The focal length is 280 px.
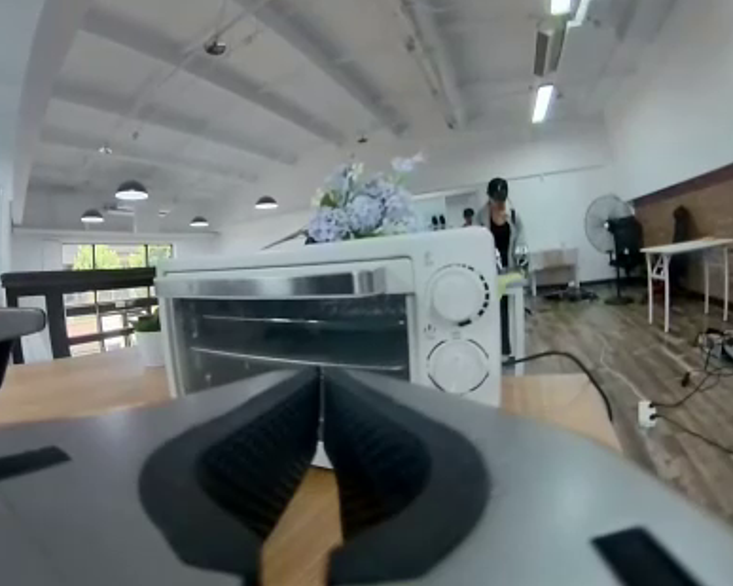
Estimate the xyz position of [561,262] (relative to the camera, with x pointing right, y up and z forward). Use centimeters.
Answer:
(343.7, 39.3, 461.1)

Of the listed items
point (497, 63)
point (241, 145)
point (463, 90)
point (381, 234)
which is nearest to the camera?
point (381, 234)

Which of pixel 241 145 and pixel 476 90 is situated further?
pixel 241 145

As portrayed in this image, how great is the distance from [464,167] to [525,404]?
556.4cm

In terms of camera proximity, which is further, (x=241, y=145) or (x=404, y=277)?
(x=241, y=145)

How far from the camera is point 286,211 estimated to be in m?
6.191

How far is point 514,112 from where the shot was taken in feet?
14.740

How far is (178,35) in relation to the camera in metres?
2.016

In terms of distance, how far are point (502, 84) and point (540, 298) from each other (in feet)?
12.134

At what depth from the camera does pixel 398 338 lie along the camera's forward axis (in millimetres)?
300

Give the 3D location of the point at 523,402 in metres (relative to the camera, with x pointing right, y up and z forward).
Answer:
(0.260, -0.189, 0.456)

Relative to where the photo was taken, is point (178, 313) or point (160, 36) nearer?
point (178, 313)

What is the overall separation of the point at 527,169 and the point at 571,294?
91.70 inches

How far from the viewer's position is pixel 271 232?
20.986 feet

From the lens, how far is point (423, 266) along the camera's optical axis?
9.74 inches

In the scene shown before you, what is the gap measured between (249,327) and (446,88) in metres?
4.621

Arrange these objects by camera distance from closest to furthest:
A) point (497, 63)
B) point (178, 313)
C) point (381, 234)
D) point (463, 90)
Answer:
point (381, 234), point (178, 313), point (497, 63), point (463, 90)

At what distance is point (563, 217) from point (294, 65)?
517.8 centimetres

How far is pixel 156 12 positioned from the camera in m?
1.576

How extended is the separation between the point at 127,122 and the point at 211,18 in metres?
2.859

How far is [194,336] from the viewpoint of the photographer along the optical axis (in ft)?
1.246

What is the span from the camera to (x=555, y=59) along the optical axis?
6.952 ft

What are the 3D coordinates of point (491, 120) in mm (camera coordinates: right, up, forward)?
(2543, 3199, 4706)
